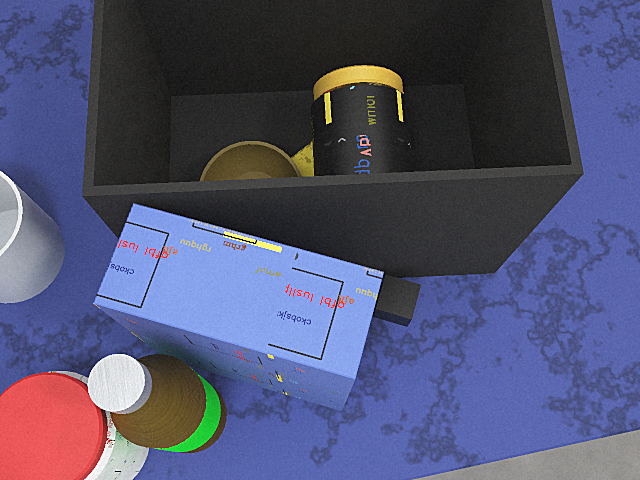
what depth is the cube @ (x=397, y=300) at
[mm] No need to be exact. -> Roughly 585 mm.
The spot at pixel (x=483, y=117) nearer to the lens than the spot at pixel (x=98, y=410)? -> No.
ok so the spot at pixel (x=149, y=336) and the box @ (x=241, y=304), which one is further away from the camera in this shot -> The spot at pixel (x=149, y=336).
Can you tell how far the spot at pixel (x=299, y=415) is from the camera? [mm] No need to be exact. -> Roughly 585 mm.
